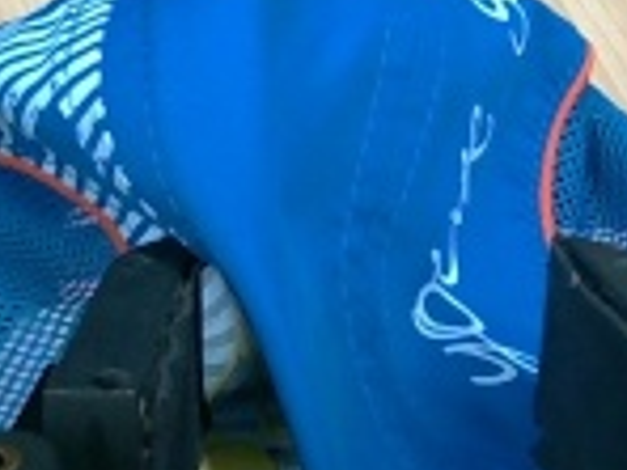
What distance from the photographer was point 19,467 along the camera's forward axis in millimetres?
66

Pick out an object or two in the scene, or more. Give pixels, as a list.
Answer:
- blue cap (353, 167)

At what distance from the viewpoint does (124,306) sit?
0.285 feet

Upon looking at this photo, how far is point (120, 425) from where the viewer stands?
0.239ft

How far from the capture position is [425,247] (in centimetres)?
12.5

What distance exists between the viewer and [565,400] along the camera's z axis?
0.097 metres

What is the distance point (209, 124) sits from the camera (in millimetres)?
116

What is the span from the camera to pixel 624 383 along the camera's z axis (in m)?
0.084

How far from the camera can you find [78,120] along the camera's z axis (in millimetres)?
116
